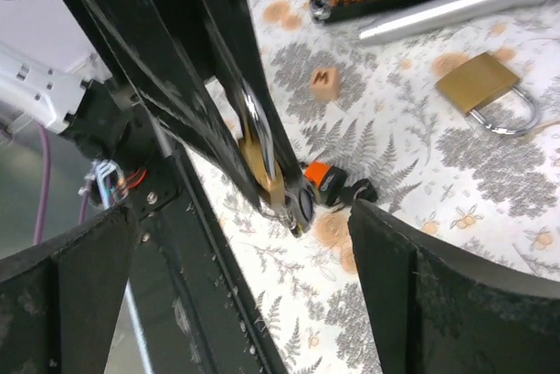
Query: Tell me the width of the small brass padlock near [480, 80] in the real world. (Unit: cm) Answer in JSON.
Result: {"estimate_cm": 6.0}
